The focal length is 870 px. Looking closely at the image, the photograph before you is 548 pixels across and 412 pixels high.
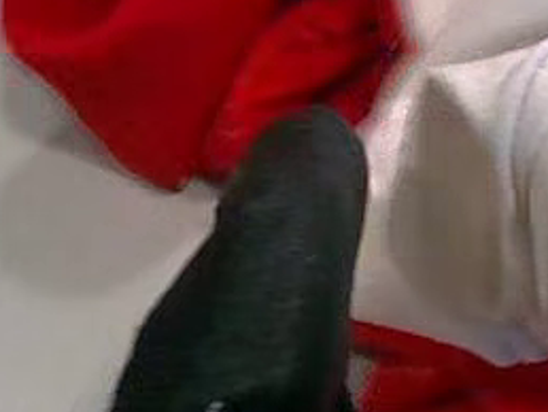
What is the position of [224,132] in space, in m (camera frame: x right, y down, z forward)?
(-0.013, -0.019, 0.227)

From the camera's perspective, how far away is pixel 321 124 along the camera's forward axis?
86 millimetres

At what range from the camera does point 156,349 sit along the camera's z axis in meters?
0.07

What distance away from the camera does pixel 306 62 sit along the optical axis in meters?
0.22

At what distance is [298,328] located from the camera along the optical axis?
65mm

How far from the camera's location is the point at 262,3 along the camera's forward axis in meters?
0.22

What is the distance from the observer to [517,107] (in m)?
0.08

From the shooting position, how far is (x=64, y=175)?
24.9cm

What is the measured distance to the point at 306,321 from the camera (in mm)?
66

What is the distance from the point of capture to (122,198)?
241mm
